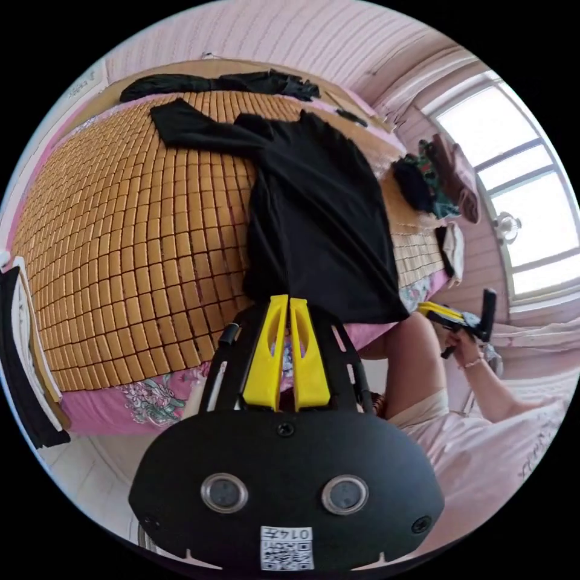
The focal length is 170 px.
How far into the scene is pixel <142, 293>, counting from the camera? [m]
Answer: 0.221 m, roughly.
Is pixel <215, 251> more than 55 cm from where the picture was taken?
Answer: No.
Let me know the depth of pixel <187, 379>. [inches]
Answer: Depth: 9.3 in.
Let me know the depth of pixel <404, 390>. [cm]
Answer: It's 41.6 cm away.
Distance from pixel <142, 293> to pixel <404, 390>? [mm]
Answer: About 703 mm.
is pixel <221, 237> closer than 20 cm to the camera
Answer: No.
